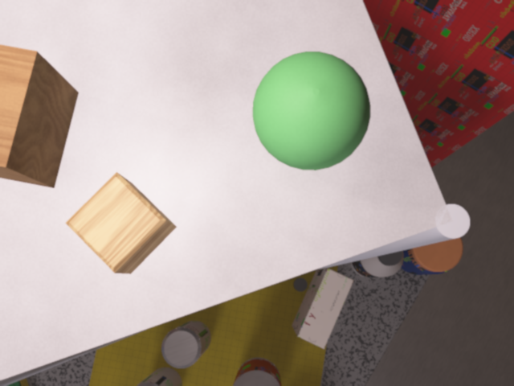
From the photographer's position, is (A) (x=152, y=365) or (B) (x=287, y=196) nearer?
(B) (x=287, y=196)

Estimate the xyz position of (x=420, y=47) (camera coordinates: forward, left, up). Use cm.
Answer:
(101.8, -30.8, 27.4)

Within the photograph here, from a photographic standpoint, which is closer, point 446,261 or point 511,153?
point 446,261

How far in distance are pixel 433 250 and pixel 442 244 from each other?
16 mm

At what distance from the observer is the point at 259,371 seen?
0.710 metres

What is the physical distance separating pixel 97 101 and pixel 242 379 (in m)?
0.551

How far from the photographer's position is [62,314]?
0.686ft

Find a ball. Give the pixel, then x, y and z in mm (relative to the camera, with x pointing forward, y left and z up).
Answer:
[311,110], at (177, -18, 27)

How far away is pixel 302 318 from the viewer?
729mm

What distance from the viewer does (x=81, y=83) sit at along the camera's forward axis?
8.83 inches

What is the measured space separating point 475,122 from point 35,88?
1119 millimetres

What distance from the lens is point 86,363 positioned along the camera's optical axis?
0.848m

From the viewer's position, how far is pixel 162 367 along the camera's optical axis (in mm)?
835

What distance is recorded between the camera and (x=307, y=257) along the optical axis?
21.1cm

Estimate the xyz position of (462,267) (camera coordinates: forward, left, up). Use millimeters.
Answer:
(1785, -677, -245)

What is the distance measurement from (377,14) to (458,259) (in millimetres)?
496

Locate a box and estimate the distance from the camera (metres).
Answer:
(321,306), 0.686 metres

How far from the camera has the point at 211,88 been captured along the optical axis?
0.730 feet
